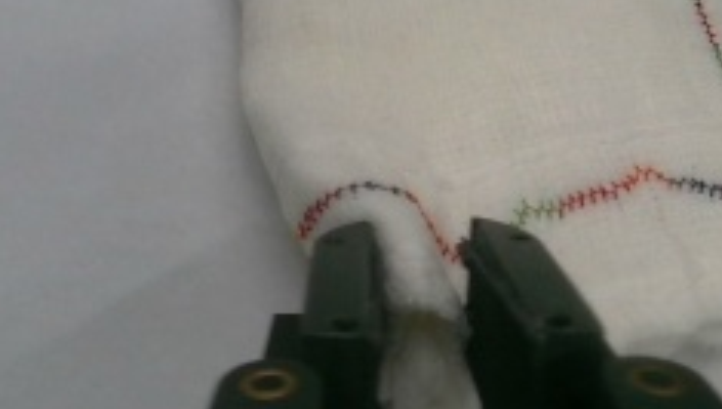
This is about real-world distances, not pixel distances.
So how far is point (299, 373) from point (222, 32)? Roughly is fine.
roughly 4in
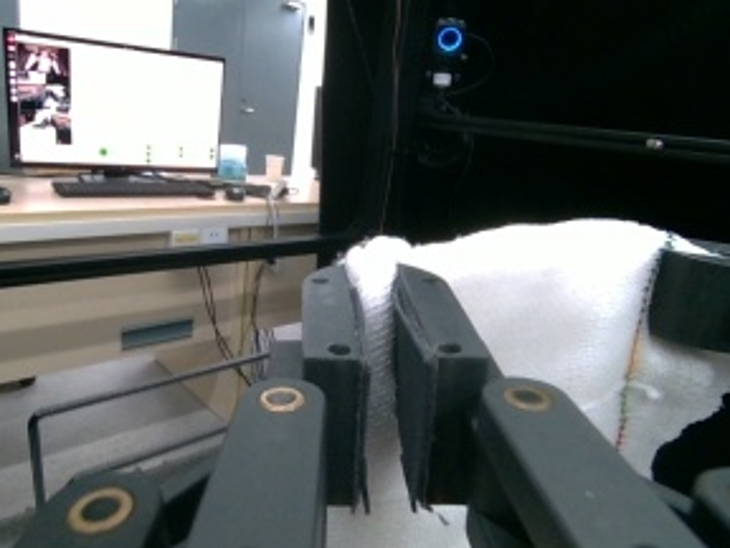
So how far is point (340, 24) from point (229, 272)? Roughly is fine.
roughly 29in
